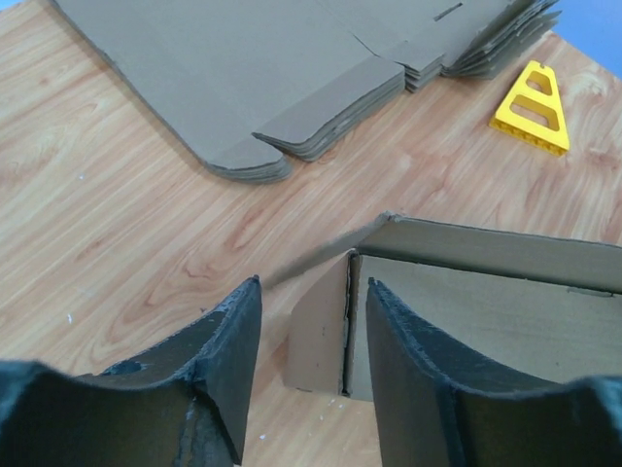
What is the direct line distance between the spot at (535, 24) and the spot at (193, 380)? (Unit: inches)
=> 22.8 inches
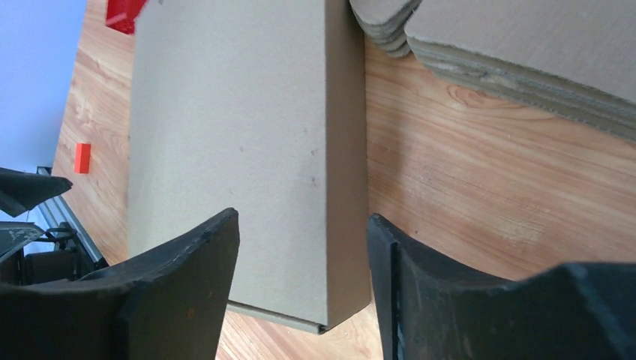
What is the direct line distance between the spot at (47, 37) and the spot at (193, 199)? (Unit: inches)
=> 24.0 inches
